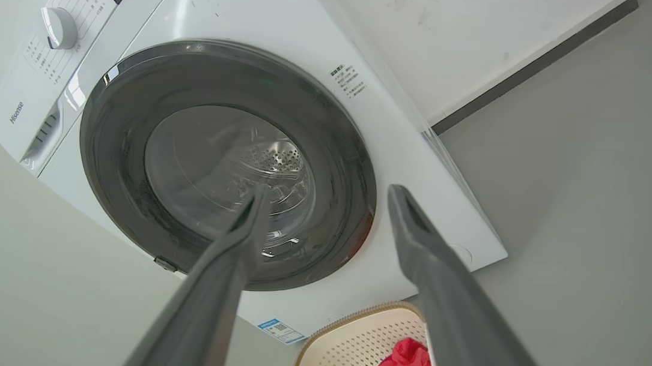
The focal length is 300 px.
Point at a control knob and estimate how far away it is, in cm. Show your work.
Pixel: (59, 26)
Edges: (56, 8), (65, 49)
Span in pixels = sqrt((65 - 56)^2 + (49 - 8)^2) = 42 px
Actual span: about 5.2 cm
Distance from the camera = focal length * actual span / span in pixels = 300 * 5.2 / 42 = 37.1 cm
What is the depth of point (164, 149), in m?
0.515
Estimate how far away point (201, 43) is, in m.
0.360
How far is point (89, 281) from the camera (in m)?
1.140
